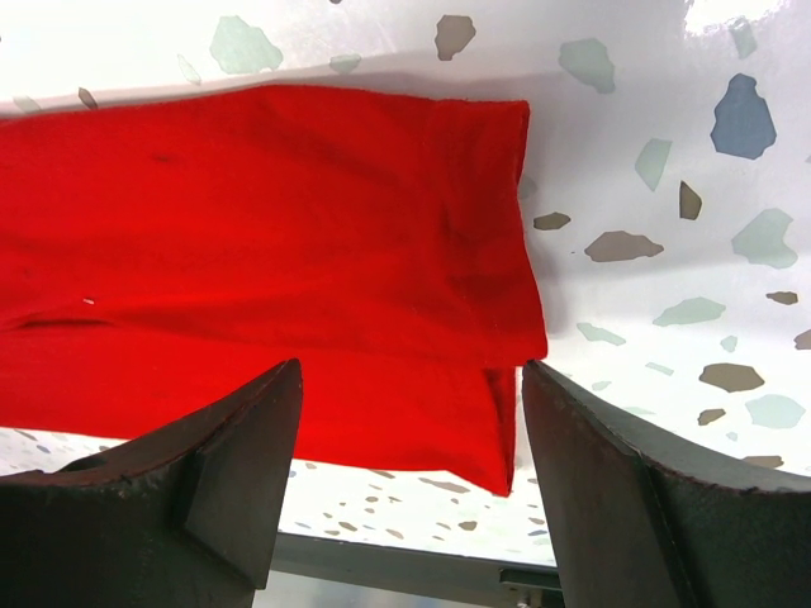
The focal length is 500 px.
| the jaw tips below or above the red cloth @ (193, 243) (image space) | Below. |
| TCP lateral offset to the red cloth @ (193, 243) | 7.9cm to the left. |
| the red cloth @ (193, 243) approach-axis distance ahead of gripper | 5.2cm. |
